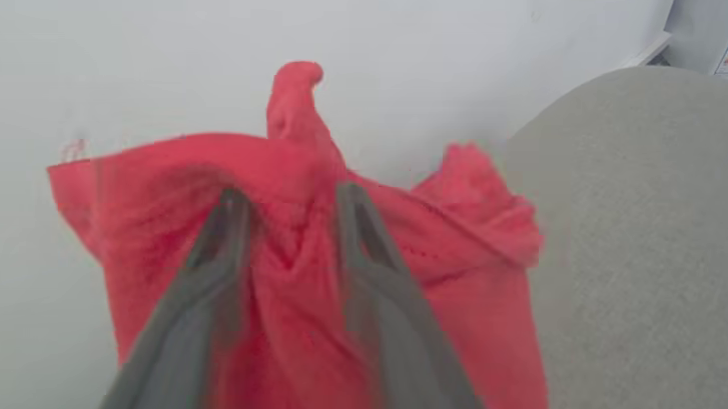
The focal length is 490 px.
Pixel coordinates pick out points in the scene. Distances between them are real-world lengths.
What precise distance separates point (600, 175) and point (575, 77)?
0.873 feet

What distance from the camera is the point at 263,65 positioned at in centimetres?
32.7

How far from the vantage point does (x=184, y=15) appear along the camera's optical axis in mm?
274

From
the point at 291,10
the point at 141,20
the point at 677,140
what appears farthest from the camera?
the point at 677,140

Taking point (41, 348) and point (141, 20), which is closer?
point (141, 20)

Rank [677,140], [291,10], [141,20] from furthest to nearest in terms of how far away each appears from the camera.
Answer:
[677,140]
[291,10]
[141,20]

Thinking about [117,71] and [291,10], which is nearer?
[117,71]

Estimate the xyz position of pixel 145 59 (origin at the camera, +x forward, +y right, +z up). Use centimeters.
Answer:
(27.4, -13.0, 8.6)

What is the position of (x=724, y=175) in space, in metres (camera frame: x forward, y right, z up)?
(0.389, 0.270, 0.023)

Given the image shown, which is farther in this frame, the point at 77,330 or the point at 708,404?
the point at 77,330

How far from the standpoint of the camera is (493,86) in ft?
1.706

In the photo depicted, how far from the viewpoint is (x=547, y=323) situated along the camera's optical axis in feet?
0.986

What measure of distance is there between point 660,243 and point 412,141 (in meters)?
0.223

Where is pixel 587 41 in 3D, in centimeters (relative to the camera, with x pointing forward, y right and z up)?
(59.6, 26.5, 19.6)

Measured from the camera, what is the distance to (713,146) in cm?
42.1

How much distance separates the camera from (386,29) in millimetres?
383

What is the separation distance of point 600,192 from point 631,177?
0.111ft

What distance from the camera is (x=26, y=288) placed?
304 millimetres

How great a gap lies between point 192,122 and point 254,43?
0.068 meters

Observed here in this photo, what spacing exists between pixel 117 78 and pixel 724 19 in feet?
3.207

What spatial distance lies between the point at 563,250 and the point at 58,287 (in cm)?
34.4

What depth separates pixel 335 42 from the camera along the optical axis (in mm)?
358

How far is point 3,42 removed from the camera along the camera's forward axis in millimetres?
221
